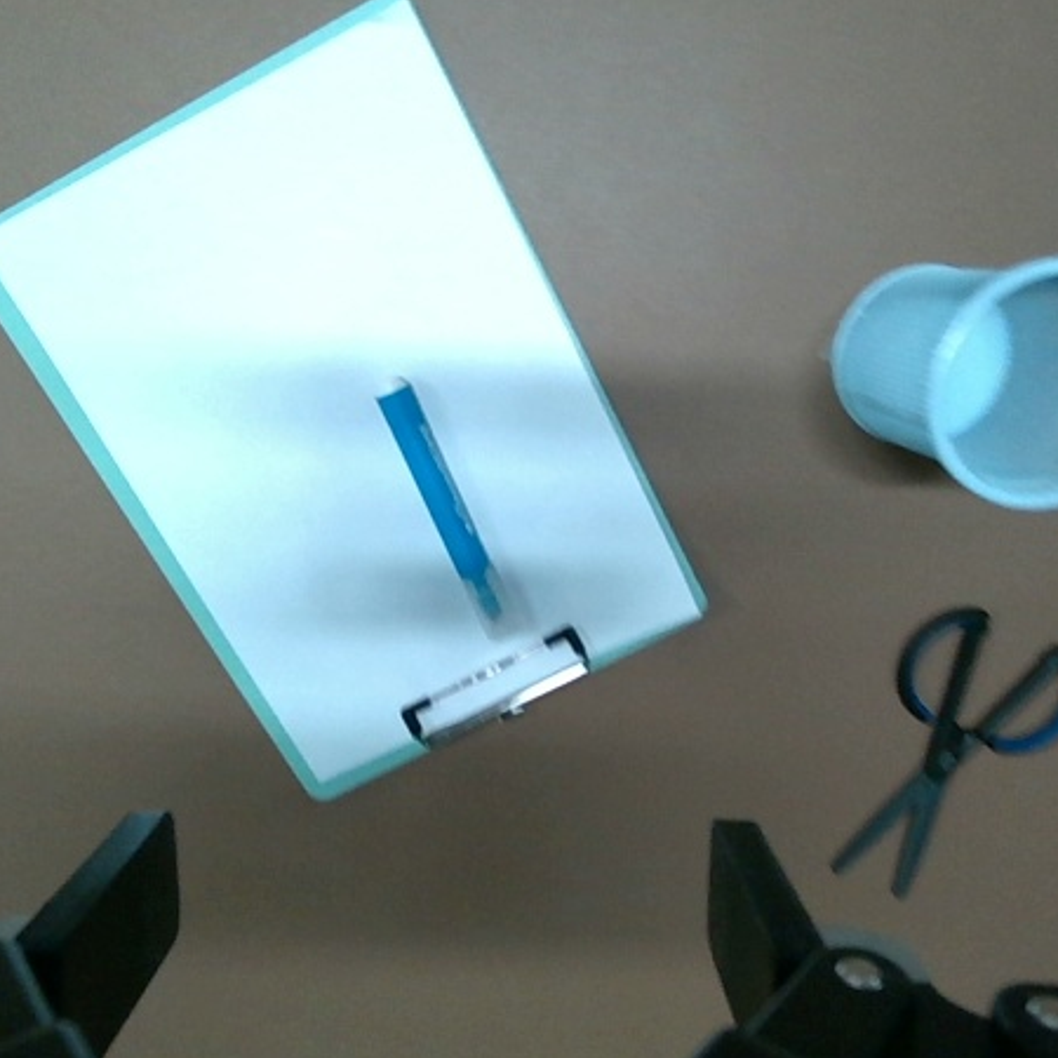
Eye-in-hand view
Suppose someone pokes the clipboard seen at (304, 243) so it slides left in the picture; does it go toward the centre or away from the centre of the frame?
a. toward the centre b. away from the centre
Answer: b. away from the centre
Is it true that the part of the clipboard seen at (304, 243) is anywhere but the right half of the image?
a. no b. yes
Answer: b. yes
